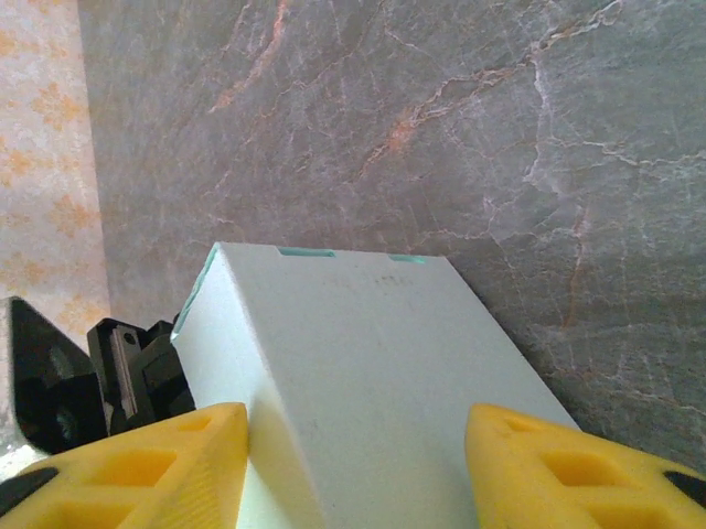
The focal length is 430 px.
I'm trying to figure out if the spot at pixel column 139, row 84 or the spot at pixel column 388, row 459 is closer to the camera. Which?
(a) the spot at pixel column 139, row 84
(b) the spot at pixel column 388, row 459
-> (b) the spot at pixel column 388, row 459
Distance of the spot at pixel column 409, row 46 from the lens?
(a) 177 mm
(b) 86 mm
(c) 123 mm
(d) 60 mm
-> (a) 177 mm
Depth difference? the spot at pixel column 183, row 268 vs. the spot at pixel column 261, row 381.
(a) 299 mm
(b) 137 mm
-> (a) 299 mm
If I'm looking through this camera, how far away is the spot at pixel column 471, row 72?
(a) 313 mm
(b) 80 mm
(c) 158 mm
(d) 621 mm
-> (c) 158 mm
